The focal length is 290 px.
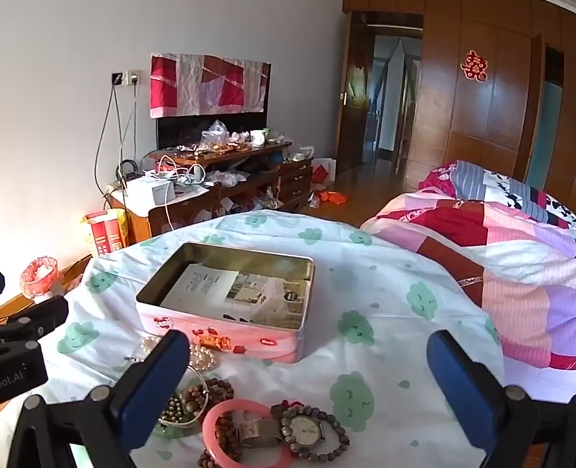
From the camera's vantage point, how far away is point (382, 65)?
374.6cm

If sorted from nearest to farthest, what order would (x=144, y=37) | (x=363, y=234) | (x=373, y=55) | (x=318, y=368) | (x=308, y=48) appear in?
(x=318, y=368) → (x=363, y=234) → (x=144, y=37) → (x=308, y=48) → (x=373, y=55)

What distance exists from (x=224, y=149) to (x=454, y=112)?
2349 millimetres

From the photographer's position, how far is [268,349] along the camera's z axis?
0.274 metres

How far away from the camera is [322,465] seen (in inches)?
6.74

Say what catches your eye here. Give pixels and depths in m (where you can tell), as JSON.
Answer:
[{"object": "wristwatch", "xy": [304, 429], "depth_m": 0.199}, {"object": "pink bangle", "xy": [209, 438]}, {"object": "tin", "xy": [268, 343], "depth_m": 0.270}]

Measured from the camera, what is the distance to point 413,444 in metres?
0.180

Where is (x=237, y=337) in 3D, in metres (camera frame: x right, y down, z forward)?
(-0.053, 0.104, 0.274)

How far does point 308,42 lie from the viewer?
224.9cm

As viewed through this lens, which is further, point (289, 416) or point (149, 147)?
point (149, 147)

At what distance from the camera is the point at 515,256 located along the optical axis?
549mm

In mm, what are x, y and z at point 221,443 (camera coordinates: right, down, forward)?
(-56, 165, 177)

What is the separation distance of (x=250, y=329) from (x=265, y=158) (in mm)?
1764

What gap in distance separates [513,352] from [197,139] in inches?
69.02

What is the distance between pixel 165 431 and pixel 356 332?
24.1 centimetres

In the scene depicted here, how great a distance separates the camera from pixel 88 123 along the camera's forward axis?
3.645 ft

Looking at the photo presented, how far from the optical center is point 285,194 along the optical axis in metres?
2.038

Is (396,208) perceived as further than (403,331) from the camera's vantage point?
Yes
